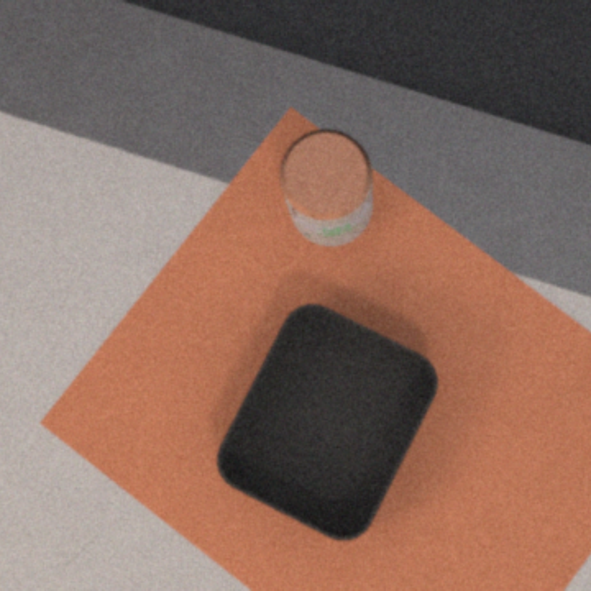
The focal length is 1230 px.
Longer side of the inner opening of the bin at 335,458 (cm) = 15
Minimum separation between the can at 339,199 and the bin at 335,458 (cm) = 5
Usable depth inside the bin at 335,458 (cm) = 5
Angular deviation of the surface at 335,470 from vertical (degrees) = 90
